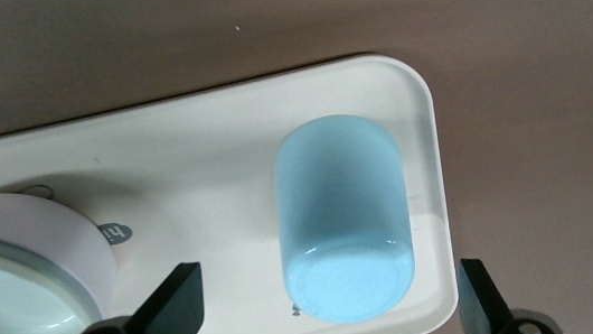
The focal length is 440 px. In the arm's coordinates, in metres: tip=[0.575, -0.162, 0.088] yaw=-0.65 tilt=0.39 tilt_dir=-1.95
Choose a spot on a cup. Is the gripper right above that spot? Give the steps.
Cup: pixel (340, 217)
Where the gripper would land: (332, 261)
Error right in the image ≈ 0.005 m
Error up in the image ≈ 0.009 m
Image right, in the arm's axes = (cos(yaw), sin(yaw)) = (cos(-0.65), sin(-0.65)) = (0.796, -0.605)
Image up, in the arm's axes = (-sin(yaw), cos(yaw)) = (0.605, 0.796)
Move = error right · image right + error up · image up = 0.005 · (0.796, -0.605) + 0.009 · (0.605, 0.796) = (0.009, 0.004) m
Goal = tip + move = (0.575, -0.162) + (0.009, 0.004) = (0.584, -0.158) m
Length of the move = √(0.009² + 0.004²) = 0.010 m
Lined up (within 0.02 m)? 0.010 < 0.02, so yes
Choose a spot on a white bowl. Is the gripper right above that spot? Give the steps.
White bowl: pixel (33, 280)
Where the gripper would land: (332, 261)
Error right in the image ≈ -0.133 m
Error up in the image ≈ -0.025 m
Image right, in the arm's axes = (cos(yaw), sin(yaw)) = (cos(-0.65), sin(-0.65)) = (0.796, -0.605)
Image up, in the arm's axes = (-sin(yaw), cos(yaw)) = (0.605, 0.796)
Move = error right · image right + error up · image up = -0.133 · (0.796, -0.605) + (-0.025) · (0.605, 0.796) = (-0.121, 0.061) m
Goal = tip + move = (0.575, -0.162) + (-0.121, 0.061) = (0.454, -0.101) m
Length of the move = √((-0.121)² + 0.061²) = 0.136 m
Lined up (within 0.02 m)? 0.136 ≥ 0.02, so no
